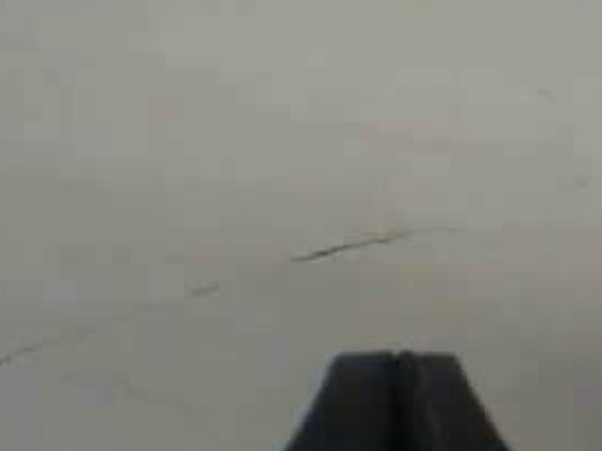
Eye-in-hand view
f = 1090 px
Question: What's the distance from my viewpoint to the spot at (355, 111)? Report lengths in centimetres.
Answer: about 47.0cm

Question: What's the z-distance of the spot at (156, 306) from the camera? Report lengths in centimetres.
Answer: about 37.5cm

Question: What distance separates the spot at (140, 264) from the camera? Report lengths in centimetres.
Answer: about 38.8cm

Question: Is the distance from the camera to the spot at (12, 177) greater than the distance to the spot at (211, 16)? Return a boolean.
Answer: false

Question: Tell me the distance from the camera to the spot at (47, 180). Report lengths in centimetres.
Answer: about 41.3cm

